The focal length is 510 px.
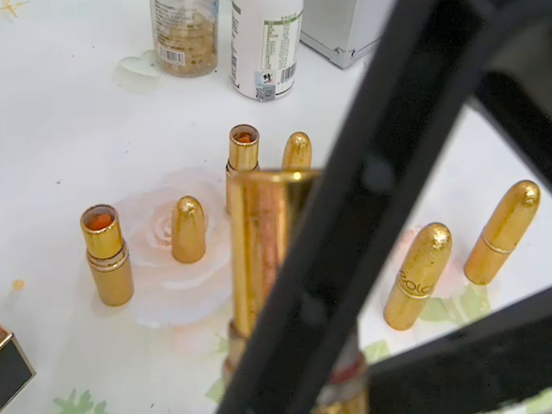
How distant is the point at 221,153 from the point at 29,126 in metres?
0.133

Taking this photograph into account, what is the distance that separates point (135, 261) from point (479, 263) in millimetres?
200

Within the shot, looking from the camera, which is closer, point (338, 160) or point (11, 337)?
point (338, 160)

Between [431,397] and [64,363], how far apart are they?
226 mm

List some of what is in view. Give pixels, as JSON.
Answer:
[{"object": "smooth gold lipstick cap", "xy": [269, 257]}]

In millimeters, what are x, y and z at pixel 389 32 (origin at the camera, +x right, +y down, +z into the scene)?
(9, -13, 40)

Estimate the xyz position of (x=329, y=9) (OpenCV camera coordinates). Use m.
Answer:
(0.044, -0.151, 0.411)

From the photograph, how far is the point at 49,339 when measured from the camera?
0.268m

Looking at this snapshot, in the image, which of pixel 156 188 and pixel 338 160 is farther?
pixel 156 188

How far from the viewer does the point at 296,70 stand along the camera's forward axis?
15.53 inches

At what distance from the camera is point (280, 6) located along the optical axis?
0.341m

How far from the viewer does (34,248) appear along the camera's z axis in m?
0.302

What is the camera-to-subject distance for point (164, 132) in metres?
0.368

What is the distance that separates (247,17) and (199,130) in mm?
81

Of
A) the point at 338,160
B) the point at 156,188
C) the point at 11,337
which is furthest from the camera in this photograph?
the point at 156,188

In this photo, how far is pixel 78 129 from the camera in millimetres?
365

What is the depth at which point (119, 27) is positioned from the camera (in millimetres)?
443

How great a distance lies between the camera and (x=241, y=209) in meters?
0.065
